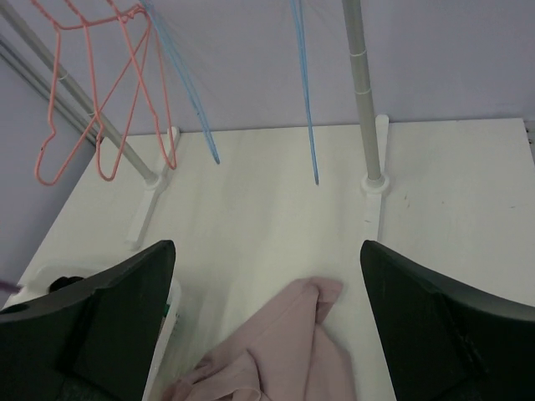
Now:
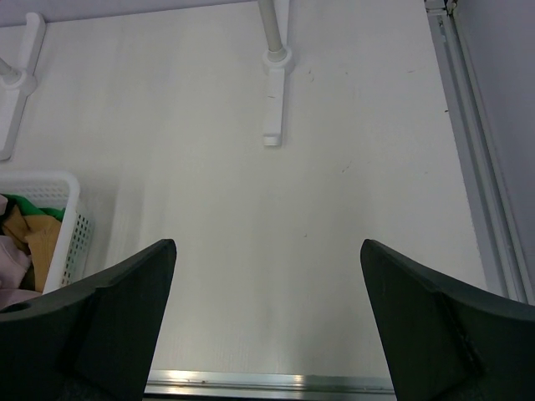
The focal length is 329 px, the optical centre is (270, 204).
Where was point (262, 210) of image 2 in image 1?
[352, 335]
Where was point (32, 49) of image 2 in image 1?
[167, 156]
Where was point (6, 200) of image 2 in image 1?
hidden
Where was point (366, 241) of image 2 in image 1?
on the gripper
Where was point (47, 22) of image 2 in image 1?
[181, 133]
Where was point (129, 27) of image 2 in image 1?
[244, 141]
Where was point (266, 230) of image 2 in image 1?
[355, 357]
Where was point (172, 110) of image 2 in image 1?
[275, 222]
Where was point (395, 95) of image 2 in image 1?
[495, 231]
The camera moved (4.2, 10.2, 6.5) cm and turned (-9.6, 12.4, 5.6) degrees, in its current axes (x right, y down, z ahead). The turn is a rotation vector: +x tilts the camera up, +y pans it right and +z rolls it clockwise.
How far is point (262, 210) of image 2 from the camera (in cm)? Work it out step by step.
In image 1: (352, 335)
Lens distortion: small
Without the rotation = (352, 335) rotated by (9.6, -12.4, -5.6) degrees = (286, 267)
Disparity in y = 267 − 210 = 57 px
Pixels from centre = 267 − 204 = 63 px
Depth = (focal length × move down − pixels from centre × move ahead) ÷ disparity = (329 × 10.2 − 63 × 6.5) ÷ 57 = (3355.8 − 409.5) ÷ 57 = 2946.3 ÷ 57 = 51.7 cm
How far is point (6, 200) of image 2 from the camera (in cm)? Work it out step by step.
In image 1: hidden, so can't triangulate
Estimated depth ≈ 46.0 cm
